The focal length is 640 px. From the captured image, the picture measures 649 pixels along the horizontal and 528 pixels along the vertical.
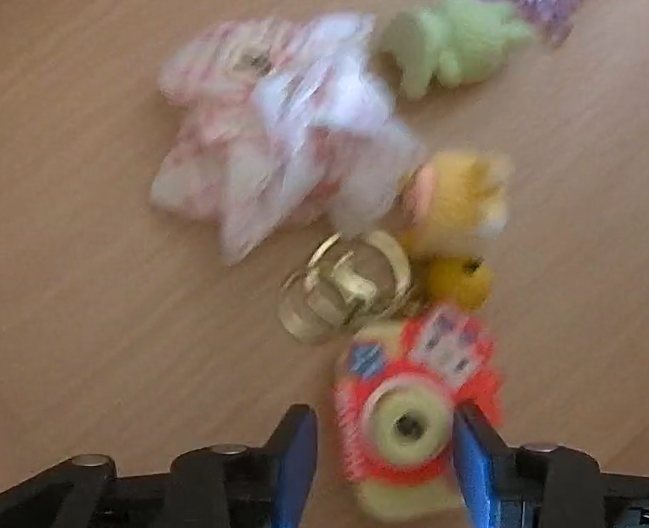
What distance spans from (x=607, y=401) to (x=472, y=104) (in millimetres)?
107

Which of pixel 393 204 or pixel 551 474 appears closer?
pixel 551 474

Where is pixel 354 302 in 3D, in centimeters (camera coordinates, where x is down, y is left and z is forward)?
(1.1, -0.8, 18.4)

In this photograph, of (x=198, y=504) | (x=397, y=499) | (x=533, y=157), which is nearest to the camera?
(x=198, y=504)

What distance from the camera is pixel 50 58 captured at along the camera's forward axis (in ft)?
0.621

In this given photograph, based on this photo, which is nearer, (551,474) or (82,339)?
(551,474)

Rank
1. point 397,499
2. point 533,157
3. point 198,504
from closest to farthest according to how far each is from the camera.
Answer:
point 198,504 → point 397,499 → point 533,157

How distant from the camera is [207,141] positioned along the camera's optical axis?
0.169 meters

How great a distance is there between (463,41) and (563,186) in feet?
0.189

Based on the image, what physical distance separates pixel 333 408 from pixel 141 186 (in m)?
0.087

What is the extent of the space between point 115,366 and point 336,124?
9.5 centimetres

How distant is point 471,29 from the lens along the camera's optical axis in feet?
0.595

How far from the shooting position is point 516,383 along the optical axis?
0.630 ft

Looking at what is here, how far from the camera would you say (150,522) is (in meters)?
0.093

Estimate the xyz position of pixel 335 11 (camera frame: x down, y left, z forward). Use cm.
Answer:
(-8.2, -0.2, 20.0)

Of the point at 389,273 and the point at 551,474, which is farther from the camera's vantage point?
the point at 389,273

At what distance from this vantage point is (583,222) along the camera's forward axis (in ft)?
0.651

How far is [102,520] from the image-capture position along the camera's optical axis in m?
0.085

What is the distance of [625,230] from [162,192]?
5.85 inches

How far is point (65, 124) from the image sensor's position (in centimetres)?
18.8

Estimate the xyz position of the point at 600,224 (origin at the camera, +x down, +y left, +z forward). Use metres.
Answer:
(-0.014, -0.091, 0.199)

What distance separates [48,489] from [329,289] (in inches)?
4.38

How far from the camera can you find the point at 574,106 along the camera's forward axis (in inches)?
7.95
